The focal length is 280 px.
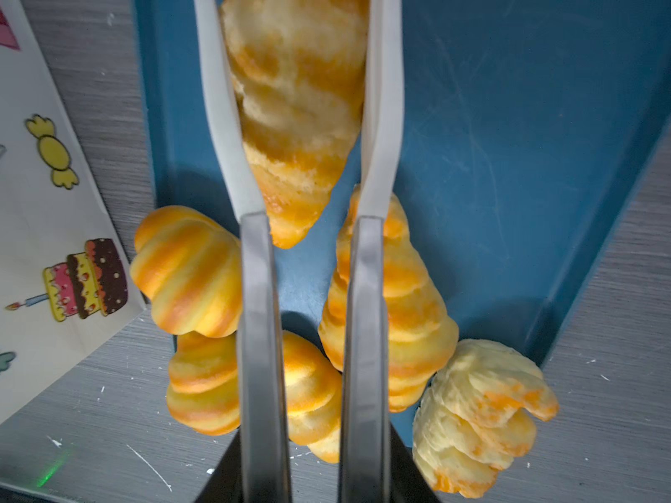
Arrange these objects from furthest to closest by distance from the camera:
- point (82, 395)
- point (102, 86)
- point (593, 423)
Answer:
point (82, 395)
point (593, 423)
point (102, 86)

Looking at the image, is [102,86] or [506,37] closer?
[506,37]

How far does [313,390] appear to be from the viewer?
7.69 inches

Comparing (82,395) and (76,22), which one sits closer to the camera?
(76,22)

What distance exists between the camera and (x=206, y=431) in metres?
0.202

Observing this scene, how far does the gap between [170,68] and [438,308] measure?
0.200 m

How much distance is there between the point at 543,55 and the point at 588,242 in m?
0.101

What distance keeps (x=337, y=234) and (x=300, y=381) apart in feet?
0.324

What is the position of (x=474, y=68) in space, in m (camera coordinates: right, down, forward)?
(0.069, -0.086, 0.148)

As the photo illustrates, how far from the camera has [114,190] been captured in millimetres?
190

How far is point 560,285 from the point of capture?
0.188 meters

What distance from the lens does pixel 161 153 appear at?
172mm

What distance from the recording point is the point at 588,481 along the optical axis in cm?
25.4

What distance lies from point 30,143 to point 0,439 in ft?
1.328

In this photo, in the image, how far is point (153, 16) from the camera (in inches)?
5.86

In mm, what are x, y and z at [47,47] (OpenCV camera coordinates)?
(-176, -117, 161)

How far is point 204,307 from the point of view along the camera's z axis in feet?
0.510

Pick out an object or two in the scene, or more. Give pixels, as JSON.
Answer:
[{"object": "croissant", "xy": [295, 143]}]
